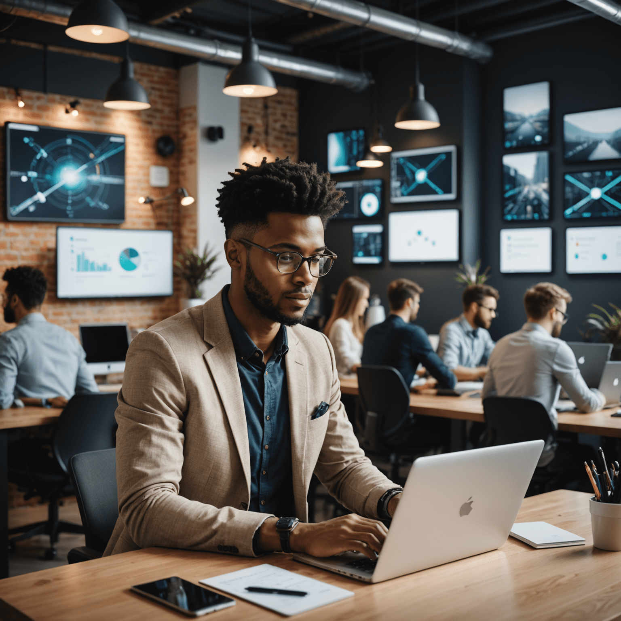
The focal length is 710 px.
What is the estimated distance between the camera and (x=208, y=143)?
6961 millimetres

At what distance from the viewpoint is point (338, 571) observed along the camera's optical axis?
1356 millimetres

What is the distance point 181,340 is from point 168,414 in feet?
0.60

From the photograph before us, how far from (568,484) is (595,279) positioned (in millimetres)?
2367

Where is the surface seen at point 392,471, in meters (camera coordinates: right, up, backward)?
(0.53, -1.05, -4.65)

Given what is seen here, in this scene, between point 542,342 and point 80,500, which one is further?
point 542,342

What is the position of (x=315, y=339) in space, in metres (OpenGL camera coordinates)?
(0.01, -0.08, -1.97)

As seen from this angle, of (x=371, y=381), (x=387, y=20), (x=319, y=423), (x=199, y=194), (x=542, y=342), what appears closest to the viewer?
(x=319, y=423)

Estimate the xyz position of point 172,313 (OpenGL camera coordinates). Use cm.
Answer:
(-140, -3, -723)

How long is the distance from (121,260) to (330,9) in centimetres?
289

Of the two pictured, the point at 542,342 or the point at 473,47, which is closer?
the point at 542,342

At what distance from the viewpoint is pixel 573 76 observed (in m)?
6.19

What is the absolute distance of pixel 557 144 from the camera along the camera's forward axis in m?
6.29

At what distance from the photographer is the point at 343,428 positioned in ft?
6.36

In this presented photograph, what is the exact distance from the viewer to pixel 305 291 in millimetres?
1693

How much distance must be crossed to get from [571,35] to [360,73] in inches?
79.9

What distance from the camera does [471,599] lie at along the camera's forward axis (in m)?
1.25

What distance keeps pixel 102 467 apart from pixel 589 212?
5181 mm

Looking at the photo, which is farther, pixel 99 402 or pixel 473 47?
pixel 473 47

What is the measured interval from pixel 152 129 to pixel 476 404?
432 cm

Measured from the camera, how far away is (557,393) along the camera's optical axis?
387cm

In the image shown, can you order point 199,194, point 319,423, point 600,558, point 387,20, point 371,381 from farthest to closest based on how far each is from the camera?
point 199,194
point 387,20
point 371,381
point 319,423
point 600,558

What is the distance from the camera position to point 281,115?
787cm
